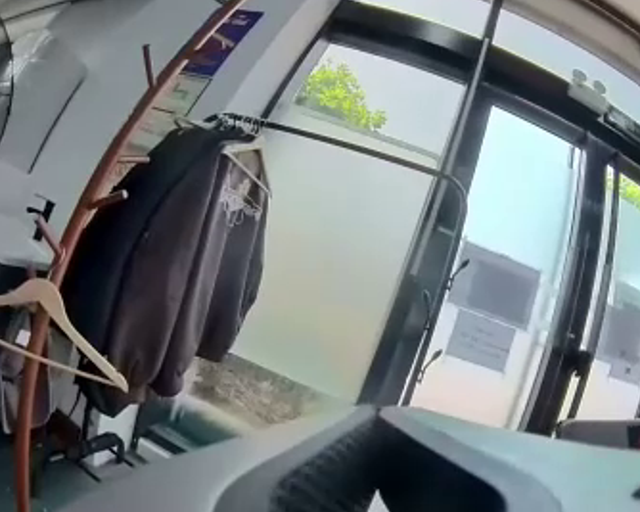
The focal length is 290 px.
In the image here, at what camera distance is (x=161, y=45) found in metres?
1.280

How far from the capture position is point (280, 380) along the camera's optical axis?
126.2 centimetres

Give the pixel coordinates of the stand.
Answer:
[60, 257]

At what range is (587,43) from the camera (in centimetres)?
150.1

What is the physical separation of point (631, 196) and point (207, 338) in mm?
2351

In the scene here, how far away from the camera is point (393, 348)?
1.140 meters

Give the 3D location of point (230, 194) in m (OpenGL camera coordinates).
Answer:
(-0.280, 0.191, -0.902)

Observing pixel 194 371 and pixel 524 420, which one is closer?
pixel 524 420

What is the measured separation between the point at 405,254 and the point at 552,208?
85.4 cm

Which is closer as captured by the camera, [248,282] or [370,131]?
[248,282]

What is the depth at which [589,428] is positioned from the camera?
15.9 cm

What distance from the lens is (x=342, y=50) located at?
5.179 ft

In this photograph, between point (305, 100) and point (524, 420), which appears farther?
point (305, 100)

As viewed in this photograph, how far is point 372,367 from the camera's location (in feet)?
3.694

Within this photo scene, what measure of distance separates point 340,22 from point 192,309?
1.750 metres

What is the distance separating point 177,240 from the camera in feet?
2.354

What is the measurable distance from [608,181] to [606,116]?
443 millimetres

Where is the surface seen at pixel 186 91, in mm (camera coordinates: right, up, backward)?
(-603, 716, -1163)
